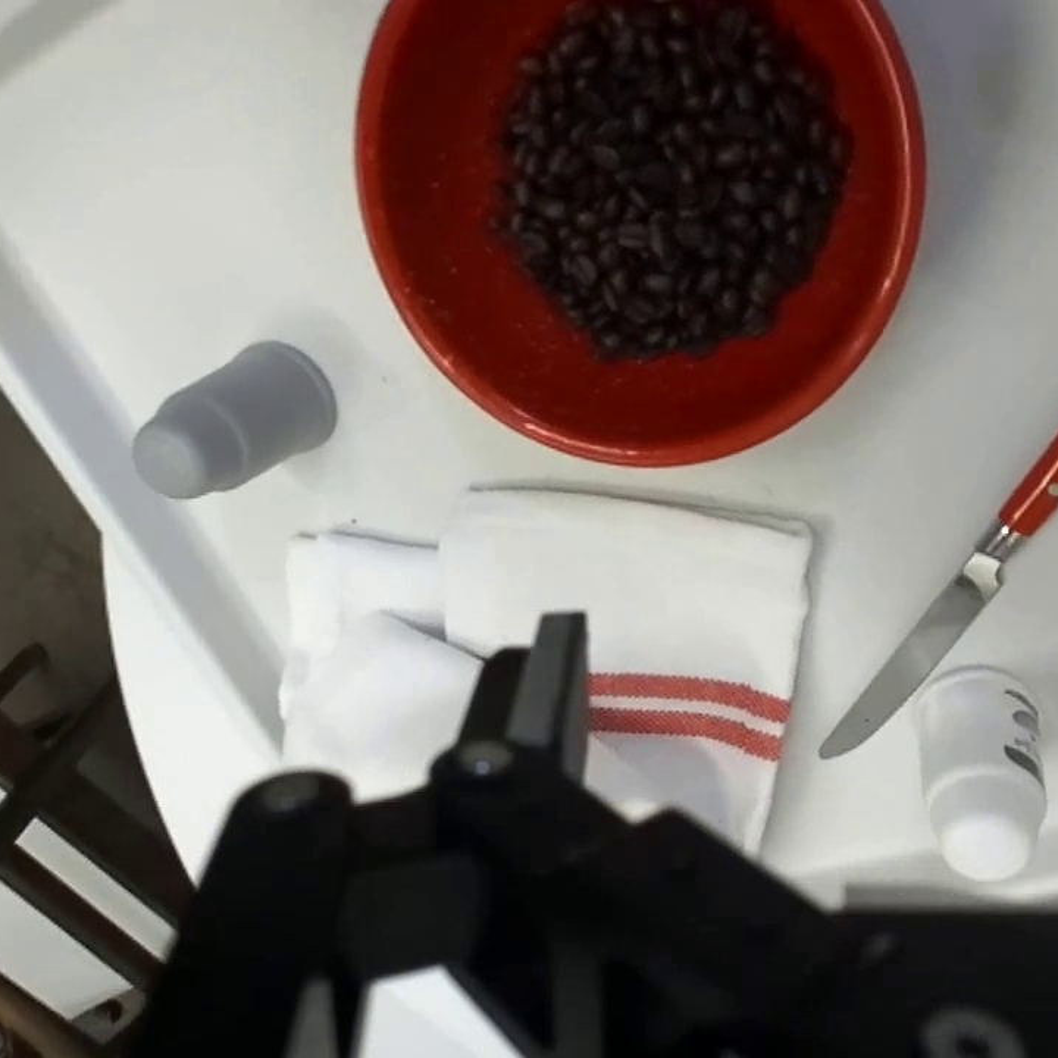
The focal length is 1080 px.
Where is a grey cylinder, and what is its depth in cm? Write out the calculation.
Position in the image: (238, 419)
Opposite edges: (208, 375), (258, 475)
Span in pixels = √((258 - 208)² + (475 - 375)²) = 112 px
True span ≈ 4.0 cm
Depth = focal length × true span / span in pixels = 1080 × 4.0 / 112 = 38.6 cm
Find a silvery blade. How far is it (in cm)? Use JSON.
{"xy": [922, 645], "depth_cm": 40.2}
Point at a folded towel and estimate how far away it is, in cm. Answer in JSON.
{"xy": [644, 573], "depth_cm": 40.7}
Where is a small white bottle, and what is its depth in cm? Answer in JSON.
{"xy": [979, 778], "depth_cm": 36.4}
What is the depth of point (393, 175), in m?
0.328
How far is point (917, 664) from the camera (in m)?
0.406
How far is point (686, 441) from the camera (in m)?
0.329
